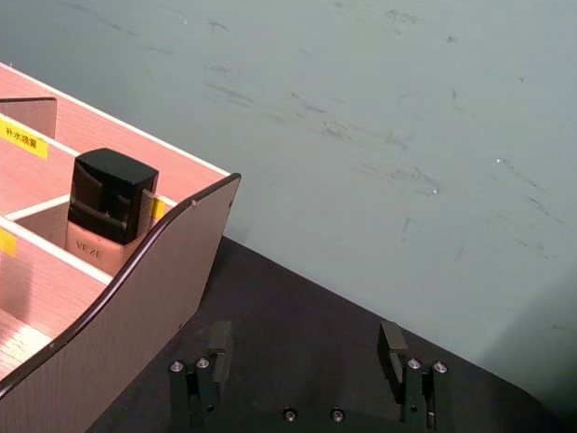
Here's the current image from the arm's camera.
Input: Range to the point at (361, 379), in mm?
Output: Roughly 326 mm from the viewpoint.
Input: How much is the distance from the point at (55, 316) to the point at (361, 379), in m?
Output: Around 0.249 m.
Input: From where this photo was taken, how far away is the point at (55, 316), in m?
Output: The camera is 0.199 m from the point at (55, 316).
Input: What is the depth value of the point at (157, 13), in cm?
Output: I'd estimate 39.7 cm.
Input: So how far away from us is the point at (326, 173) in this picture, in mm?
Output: Estimated at 401 mm.
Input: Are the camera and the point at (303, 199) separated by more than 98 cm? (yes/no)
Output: no
